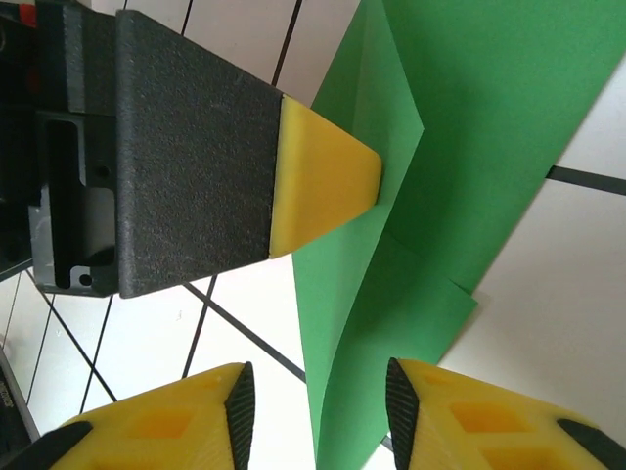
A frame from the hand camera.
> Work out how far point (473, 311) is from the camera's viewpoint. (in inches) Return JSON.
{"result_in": 5}
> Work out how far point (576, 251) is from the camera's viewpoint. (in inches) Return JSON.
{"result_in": 4}
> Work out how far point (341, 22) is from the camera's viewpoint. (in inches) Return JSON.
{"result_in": 6}
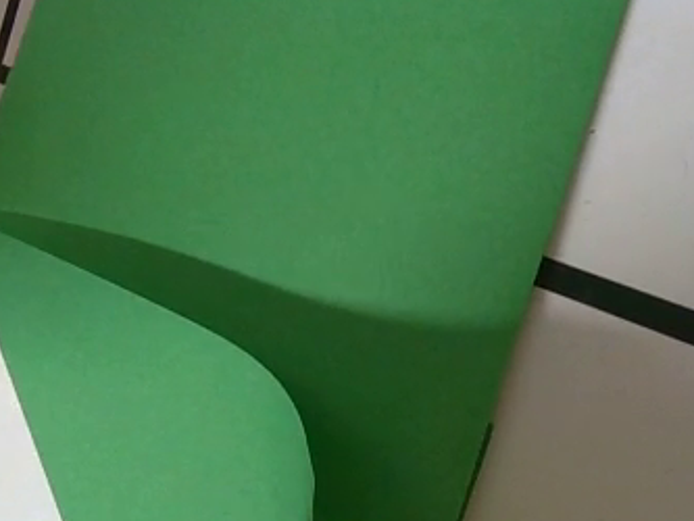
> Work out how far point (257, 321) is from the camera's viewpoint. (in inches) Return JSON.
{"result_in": 5}
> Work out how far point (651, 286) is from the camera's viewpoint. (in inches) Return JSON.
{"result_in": 4}
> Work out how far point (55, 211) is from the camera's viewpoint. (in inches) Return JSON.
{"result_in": 6}
